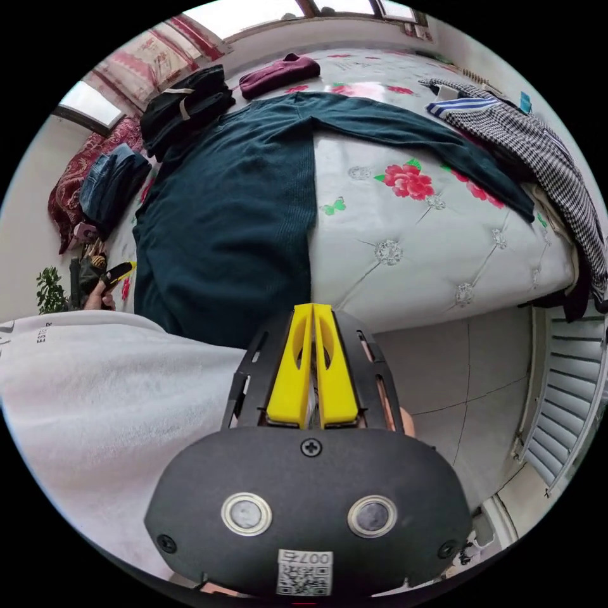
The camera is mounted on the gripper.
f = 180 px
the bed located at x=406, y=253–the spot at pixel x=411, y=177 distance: 14 cm
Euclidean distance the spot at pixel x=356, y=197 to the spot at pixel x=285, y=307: 18 cm
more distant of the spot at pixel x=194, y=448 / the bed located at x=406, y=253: the bed located at x=406, y=253
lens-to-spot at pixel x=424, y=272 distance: 19 cm
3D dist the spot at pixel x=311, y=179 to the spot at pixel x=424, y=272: 21 cm
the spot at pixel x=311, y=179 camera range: 23 cm
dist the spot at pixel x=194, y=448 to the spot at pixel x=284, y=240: 23 cm
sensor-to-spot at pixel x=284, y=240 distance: 23 cm
